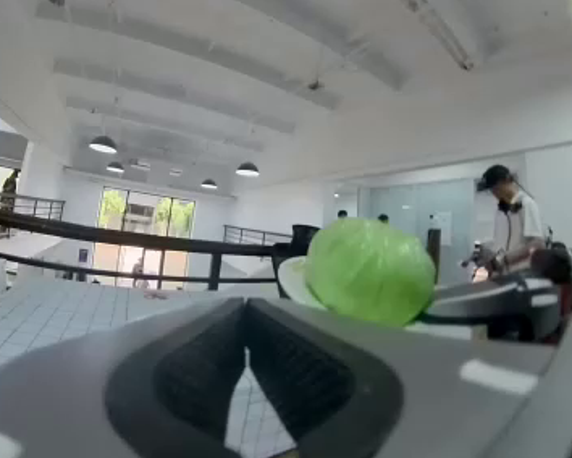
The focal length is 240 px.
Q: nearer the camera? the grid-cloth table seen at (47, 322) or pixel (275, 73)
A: grid-cloth table seen at (47, 322)
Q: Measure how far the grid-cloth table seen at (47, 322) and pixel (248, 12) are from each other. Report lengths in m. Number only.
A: 3.42
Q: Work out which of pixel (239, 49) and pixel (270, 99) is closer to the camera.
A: pixel (239, 49)
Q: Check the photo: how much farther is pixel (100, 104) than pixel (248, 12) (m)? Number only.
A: 1.50
